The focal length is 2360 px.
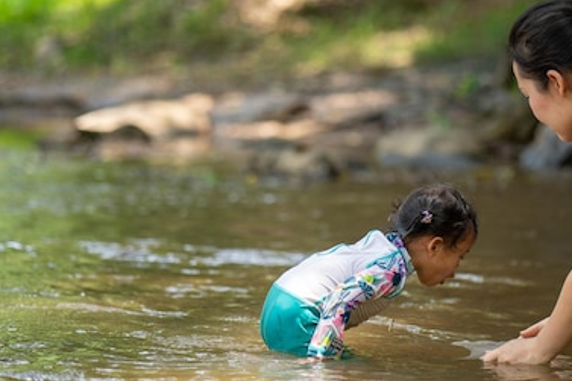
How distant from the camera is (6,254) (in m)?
10.7

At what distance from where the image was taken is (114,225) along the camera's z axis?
1298 centimetres

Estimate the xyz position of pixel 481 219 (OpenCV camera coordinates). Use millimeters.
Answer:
(1147, 169, 13779)

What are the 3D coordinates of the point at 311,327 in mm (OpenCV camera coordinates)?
(81, 427, 7369)

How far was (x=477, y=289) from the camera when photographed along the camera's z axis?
9860 millimetres

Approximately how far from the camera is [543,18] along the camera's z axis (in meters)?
6.47

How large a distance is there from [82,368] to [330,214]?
7.27 meters

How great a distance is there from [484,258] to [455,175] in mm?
7099

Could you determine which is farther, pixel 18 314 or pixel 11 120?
pixel 11 120

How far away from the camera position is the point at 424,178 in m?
17.8

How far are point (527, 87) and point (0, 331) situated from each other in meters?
1.97

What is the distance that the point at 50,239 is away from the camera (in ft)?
38.7

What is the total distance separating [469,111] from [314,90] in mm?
4495

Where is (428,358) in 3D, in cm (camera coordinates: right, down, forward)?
(44, 52, 732)

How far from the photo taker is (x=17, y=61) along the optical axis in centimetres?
3402

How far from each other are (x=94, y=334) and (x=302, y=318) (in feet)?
2.36

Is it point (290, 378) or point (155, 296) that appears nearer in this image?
point (290, 378)

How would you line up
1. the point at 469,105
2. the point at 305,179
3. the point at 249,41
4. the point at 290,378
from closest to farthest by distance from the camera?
1. the point at 290,378
2. the point at 305,179
3. the point at 469,105
4. the point at 249,41

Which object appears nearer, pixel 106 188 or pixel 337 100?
pixel 106 188

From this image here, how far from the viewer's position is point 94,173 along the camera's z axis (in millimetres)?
18103

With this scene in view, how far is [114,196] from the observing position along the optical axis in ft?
50.5

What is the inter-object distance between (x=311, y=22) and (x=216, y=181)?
57.6 ft

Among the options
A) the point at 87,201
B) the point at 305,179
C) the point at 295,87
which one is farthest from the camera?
the point at 295,87
